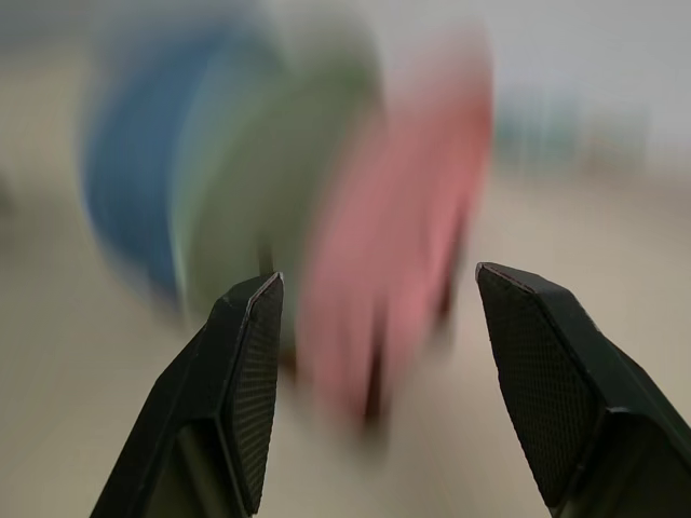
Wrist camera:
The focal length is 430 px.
Question: What's the distance to pixel (559, 478) from the camera position in cm?
Answer: Estimated at 6.6 cm.

Question: What's the 3D distance pixel (272, 367) to pixel (215, 352) in cm?
Answer: Somewhere around 2.0 cm.

Question: Pixel (261, 451) — depth in cm?
Answer: I'd say 7.4 cm.

Question: I need to know which is nearer the camera, pixel (272, 367) or pixel (578, 498).
Answer: That's pixel (578, 498).

